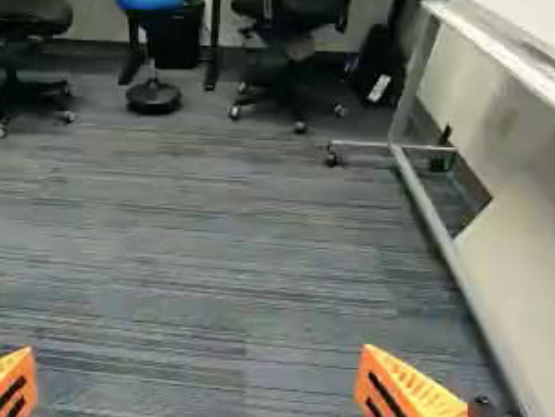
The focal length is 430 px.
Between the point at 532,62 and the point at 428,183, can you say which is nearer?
the point at 532,62

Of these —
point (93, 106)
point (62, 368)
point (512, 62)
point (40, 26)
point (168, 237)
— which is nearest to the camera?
point (62, 368)

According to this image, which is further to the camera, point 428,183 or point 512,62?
point 428,183

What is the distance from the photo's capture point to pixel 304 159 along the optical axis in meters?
2.143

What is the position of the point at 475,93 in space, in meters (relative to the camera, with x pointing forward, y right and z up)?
(2.054, 0.789, 0.460)

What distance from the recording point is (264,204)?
1.785 meters

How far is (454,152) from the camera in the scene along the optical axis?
7.026ft

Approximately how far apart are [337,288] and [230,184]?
0.688 meters

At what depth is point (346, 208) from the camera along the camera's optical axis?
72.36 inches

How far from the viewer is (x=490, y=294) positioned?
140.6cm

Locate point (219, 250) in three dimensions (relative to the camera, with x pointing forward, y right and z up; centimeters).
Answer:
(151.9, -20.7, -14.5)

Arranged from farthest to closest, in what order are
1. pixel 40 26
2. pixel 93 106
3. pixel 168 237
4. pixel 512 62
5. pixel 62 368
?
pixel 93 106 → pixel 40 26 → pixel 168 237 → pixel 512 62 → pixel 62 368

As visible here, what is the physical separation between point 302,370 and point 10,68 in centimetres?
214.4

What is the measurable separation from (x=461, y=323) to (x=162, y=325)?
2.941ft

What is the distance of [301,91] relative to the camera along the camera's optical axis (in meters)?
2.843

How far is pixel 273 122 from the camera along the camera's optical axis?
2.446 m

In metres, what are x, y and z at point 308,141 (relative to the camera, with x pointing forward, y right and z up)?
(2.306, 0.138, 0.334)

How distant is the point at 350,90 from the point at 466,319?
1.883 m

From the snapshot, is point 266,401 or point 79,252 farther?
point 79,252

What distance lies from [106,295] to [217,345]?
389 mm

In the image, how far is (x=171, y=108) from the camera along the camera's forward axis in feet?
8.011

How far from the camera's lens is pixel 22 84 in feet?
7.583

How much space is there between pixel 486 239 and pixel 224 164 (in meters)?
1.062
